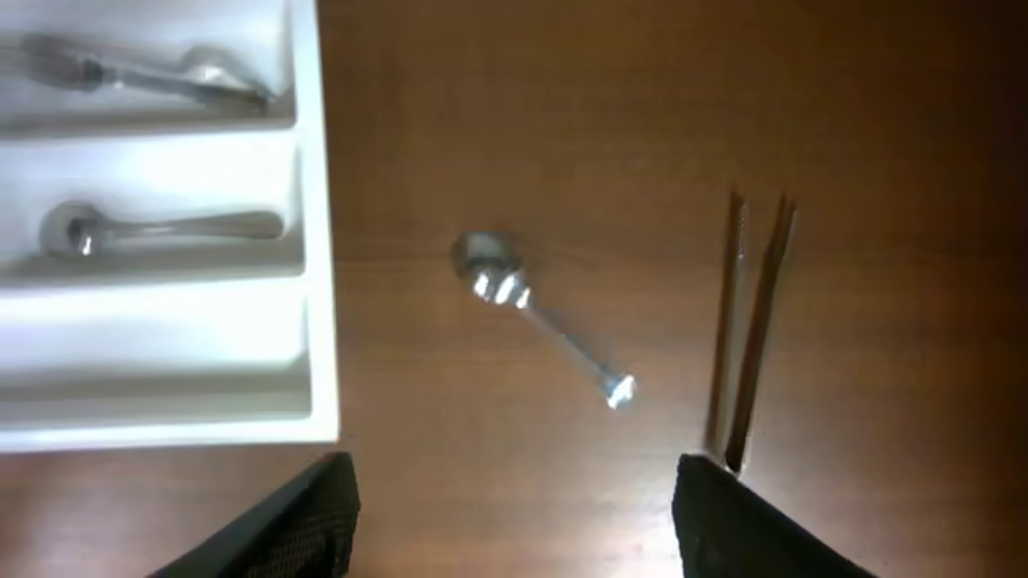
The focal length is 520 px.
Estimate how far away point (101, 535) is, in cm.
42.6
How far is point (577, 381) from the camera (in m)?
0.423
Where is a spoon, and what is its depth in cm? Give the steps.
Pixel: (487, 264)
Edge pixels: (461, 235), (620, 405)
Size in pixels = sqrt((620 - 461)^2 + (405 - 235)^2) = 233 px
Actual size: about 18.8 cm
Depth = focal length * actual size / size in pixels = 520 * 18.8 / 233 = 42.0 cm
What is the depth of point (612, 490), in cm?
42.8
